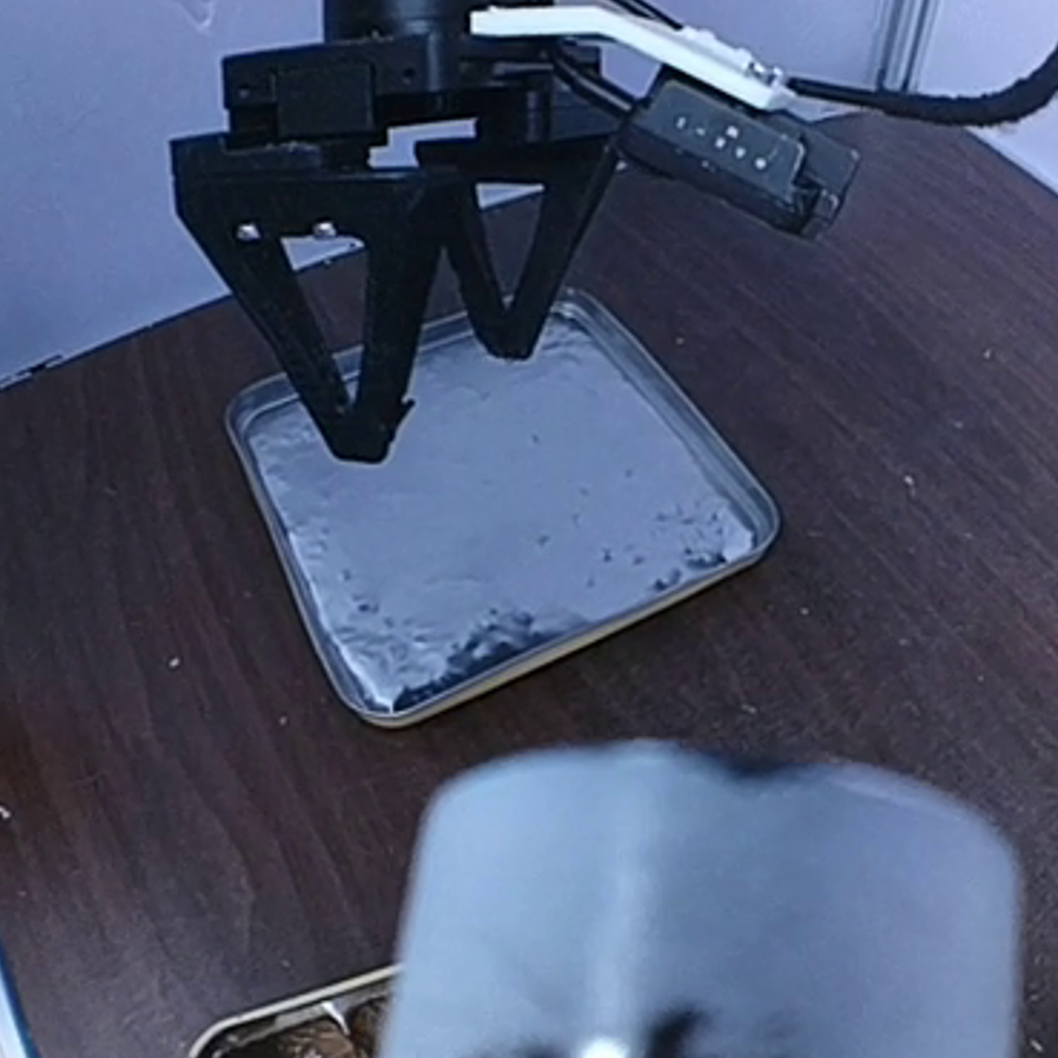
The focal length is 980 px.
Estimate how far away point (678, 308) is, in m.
0.488
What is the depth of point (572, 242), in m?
0.294
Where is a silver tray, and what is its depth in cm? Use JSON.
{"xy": [560, 497], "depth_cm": 40.0}
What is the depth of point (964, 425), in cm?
45.3
